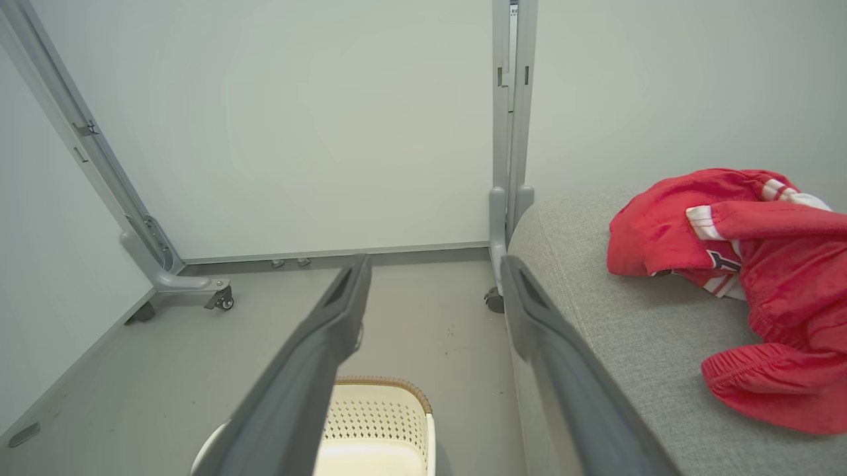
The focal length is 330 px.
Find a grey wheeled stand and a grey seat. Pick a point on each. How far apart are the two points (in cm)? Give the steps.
Grey wheeled stand: pixel (169, 283), depth ≈ 86.6 cm
Grey seat: pixel (654, 324), depth ≈ 28.4 cm
Gap in the image plane ≈ 89.3 cm
Depth gap = 86.6 - 28.4 = 58.2 cm
Distance = √(gap in the image plane² + depth gap²) = √(89.3² + 58.2²) = 106.6 cm
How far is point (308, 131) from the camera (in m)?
0.76
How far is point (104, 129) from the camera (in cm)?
77.5
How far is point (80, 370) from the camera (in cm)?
77.2
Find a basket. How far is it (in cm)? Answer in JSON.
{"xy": [378, 441], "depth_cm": 54.0}
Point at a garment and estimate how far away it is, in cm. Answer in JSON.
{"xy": [724, 227], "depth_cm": 24.5}
